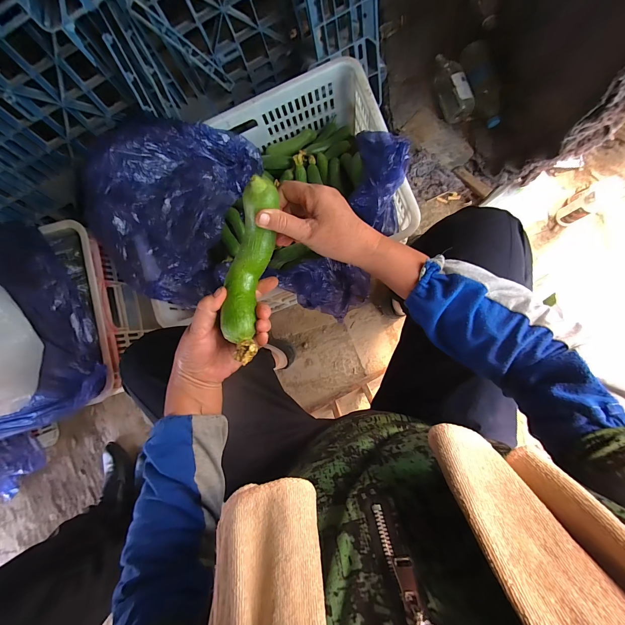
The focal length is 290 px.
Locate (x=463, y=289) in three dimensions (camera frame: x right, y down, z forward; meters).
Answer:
(0.152, -0.023, 0.292)

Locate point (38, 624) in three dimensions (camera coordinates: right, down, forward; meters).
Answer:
(-0.481, 0.548, 0.510)

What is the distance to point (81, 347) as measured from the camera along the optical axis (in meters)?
0.629

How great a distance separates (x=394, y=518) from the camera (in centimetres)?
20.5

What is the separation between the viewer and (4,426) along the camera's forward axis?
0.676 m

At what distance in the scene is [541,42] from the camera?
24.70 inches

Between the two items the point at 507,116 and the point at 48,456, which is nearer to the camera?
the point at 507,116

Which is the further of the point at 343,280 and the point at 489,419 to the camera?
the point at 343,280

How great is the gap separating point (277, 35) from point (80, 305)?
803 mm

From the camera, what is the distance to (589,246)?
2.801ft

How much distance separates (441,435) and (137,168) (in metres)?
0.747

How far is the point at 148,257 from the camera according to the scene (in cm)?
65.7

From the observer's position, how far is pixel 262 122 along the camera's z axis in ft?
2.277

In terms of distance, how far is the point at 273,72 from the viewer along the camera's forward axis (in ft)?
2.599

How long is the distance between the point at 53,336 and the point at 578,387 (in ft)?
2.832

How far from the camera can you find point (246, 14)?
677 mm

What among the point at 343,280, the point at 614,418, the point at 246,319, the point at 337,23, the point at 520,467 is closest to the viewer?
the point at 520,467

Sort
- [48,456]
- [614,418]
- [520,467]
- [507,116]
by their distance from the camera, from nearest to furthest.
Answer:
[520,467]
[614,418]
[507,116]
[48,456]

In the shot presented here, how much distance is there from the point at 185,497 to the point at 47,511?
49.40 inches

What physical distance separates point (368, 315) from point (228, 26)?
805mm

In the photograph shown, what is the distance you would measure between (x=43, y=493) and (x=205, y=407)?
1.243m

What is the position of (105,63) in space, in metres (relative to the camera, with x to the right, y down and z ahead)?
(-0.473, -0.570, 0.663)
